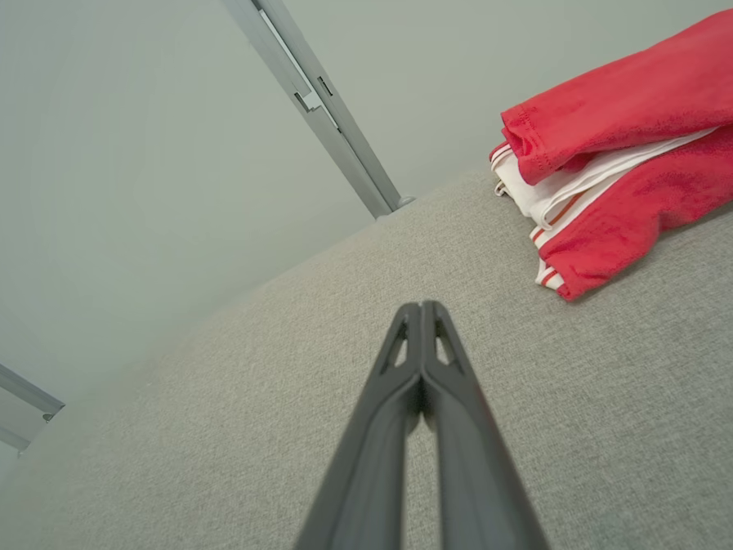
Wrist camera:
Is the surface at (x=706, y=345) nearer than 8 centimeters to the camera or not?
no
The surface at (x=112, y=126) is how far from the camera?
70.5 centimeters
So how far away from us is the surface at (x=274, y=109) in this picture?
69.2 centimeters
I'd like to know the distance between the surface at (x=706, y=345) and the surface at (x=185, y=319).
92.6 centimeters
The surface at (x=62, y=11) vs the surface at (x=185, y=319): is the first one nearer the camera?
yes
